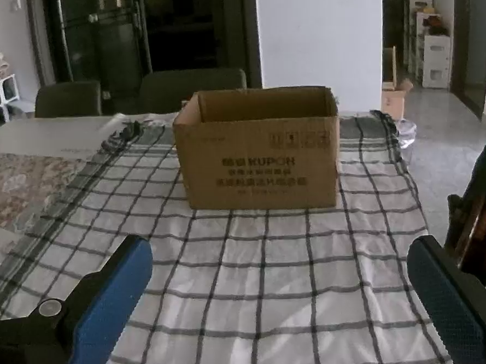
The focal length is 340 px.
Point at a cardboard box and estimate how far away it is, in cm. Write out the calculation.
Pixel: (249, 146)
Opposite edges: (177, 149), (338, 146)
Apparent size = √((338 - 177)² + (149 - 146)²) = 161 px
Physical size ≈ 22.5 cm
Distance from the camera = focal length × physical size / apparent size = 340 × 22.5 / 161 = 47.5 cm
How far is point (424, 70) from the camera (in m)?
3.391
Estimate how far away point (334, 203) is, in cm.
49.6
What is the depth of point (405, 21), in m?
3.810
